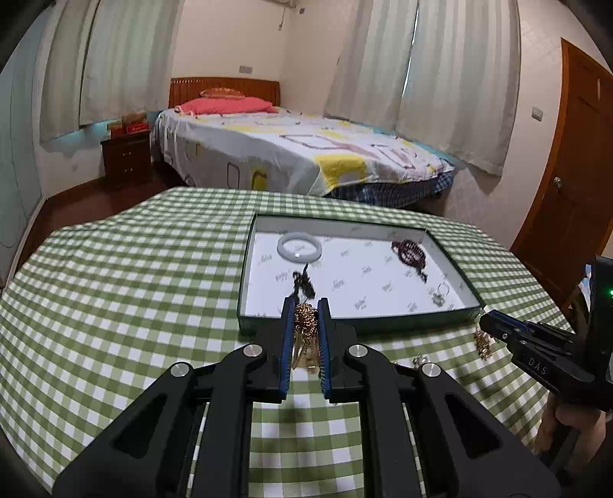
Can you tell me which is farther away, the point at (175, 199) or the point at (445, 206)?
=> point at (445, 206)
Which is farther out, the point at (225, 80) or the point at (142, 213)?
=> point at (225, 80)
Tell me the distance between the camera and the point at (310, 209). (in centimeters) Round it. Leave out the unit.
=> 53
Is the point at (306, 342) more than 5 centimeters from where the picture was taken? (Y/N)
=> Y
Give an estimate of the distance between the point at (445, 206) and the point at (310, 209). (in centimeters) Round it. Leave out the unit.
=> 157
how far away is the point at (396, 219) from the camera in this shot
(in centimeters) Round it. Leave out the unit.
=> 56
